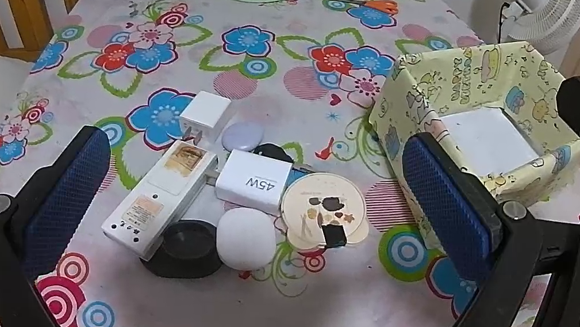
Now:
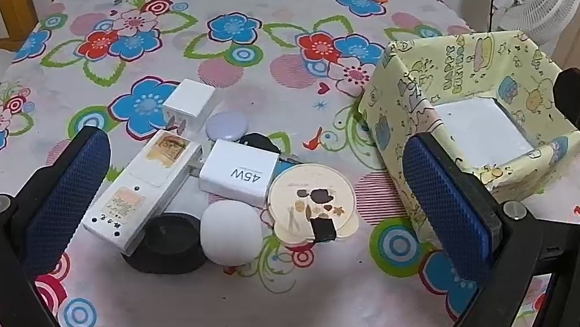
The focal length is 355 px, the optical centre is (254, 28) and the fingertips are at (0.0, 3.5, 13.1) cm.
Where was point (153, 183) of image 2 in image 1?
[171, 192]
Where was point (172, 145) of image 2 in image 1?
[189, 155]
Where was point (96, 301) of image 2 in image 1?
[115, 305]
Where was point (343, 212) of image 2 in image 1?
[353, 219]
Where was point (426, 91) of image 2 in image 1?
[434, 102]
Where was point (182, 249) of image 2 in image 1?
[199, 255]
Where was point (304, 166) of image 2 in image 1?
[316, 175]
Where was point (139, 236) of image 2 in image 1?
[158, 242]
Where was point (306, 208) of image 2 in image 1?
[318, 215]
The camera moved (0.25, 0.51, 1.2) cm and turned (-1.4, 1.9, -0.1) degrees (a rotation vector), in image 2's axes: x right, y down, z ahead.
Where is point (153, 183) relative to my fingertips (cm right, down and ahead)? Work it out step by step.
Match in image 1: (171, 192)
Lens distortion: too large to triangulate
Estimated depth ≈ 25.5 cm
Right of the camera ≈ -8.0 cm
Down from the camera ≈ 12.4 cm
From the fingertips = (right, down, depth) − fingertips = (-8.0, 12.4, 25.5) − (0.0, 3.5, 13.1) = (-8.0, 8.9, 12.4) cm
Between the fingers? no
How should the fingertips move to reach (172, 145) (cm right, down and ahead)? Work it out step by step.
Match in image 1: (189, 155)
Lens distortion: small
Corrected for the turn = (189, 155) rotated by (1.4, -1.9, 0.1) degrees = (177, 146)
Disparity in x = 177 − 172 = 5 px, too small to triangulate
Estimated depth ≈ 29.3 cm
Right of the camera ≈ -7.1 cm
Down from the camera ≈ 10.3 cm
From the fingertips = (right, down, depth) − fingertips = (-7.1, 10.3, 29.3) − (0.0, 3.5, 13.1) = (-7.1, 6.8, 16.2) cm
Between the fingers? no
